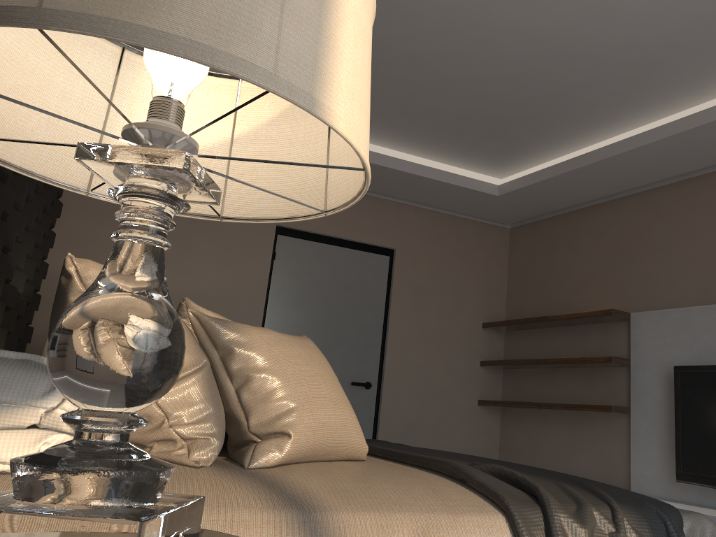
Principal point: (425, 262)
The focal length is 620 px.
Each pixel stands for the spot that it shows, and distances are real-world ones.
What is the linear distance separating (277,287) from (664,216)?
2877 millimetres

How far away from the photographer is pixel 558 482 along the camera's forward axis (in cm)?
168

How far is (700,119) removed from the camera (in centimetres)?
352

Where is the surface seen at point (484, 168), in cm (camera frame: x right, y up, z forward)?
(47, 73, 482)

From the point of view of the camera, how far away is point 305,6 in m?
0.56

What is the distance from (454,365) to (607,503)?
11.8ft

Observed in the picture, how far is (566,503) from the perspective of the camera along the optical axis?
59.3 inches

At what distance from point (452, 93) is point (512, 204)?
4.93 ft

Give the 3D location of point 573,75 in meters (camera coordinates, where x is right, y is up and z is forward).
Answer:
(0.83, 1.05, 3.45)

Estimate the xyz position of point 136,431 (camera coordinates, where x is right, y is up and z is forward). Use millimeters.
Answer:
(-658, -385, 1399)

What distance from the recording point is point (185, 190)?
673 millimetres

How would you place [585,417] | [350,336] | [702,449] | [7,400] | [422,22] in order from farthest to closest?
[350,336] → [585,417] → [702,449] → [422,22] → [7,400]

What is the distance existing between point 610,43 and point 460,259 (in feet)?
8.37

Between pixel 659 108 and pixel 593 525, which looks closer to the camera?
pixel 593 525

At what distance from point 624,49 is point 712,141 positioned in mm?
942

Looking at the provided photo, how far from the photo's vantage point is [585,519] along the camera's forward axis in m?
1.45

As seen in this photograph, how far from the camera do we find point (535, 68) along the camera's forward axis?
3420 millimetres

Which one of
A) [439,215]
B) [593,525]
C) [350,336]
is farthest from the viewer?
[439,215]

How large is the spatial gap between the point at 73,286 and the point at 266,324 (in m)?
3.29

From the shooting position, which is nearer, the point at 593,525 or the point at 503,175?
the point at 593,525

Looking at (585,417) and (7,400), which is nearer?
(7,400)

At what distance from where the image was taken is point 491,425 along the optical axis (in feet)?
17.0

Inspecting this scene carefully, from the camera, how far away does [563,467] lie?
15.1ft
